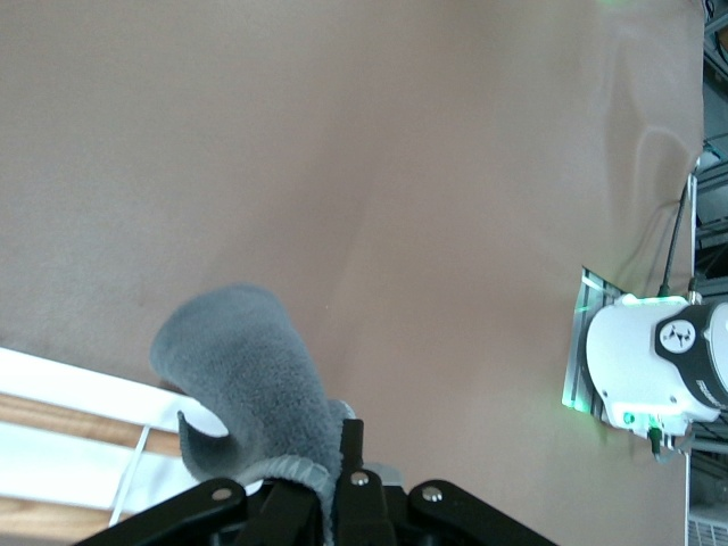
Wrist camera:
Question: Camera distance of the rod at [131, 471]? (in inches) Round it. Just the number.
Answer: 13

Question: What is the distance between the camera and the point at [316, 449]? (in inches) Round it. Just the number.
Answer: 5

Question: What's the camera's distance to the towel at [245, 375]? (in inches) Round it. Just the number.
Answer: 6

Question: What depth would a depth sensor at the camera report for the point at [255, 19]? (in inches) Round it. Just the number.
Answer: 18

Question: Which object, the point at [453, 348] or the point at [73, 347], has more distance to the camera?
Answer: point at [453, 348]

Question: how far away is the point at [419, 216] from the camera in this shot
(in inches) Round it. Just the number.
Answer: 20

